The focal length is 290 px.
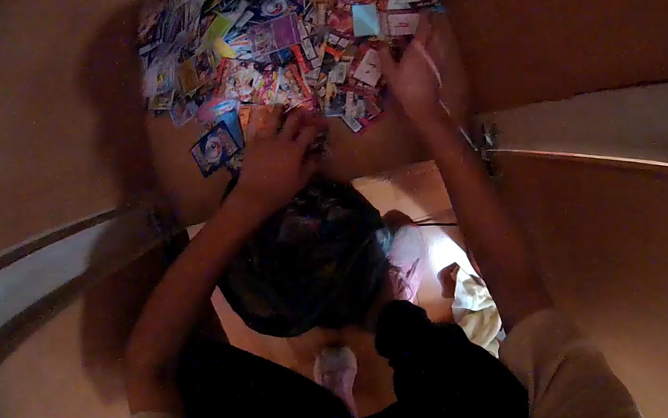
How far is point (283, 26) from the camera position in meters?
0.41

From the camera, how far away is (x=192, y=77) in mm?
429

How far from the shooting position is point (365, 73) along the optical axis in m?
0.42

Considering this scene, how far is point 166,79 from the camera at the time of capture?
16.84 inches

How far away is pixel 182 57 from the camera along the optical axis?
1.372 feet

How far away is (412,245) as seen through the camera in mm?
563

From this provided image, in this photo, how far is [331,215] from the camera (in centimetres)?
47.4

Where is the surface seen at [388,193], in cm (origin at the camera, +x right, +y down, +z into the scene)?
(11.2, -3.3, 59.5)

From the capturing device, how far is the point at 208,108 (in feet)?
1.46

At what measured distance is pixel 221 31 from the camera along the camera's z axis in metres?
0.40

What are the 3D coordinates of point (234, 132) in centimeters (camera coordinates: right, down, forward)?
(-16.9, -12.5, 45.2)
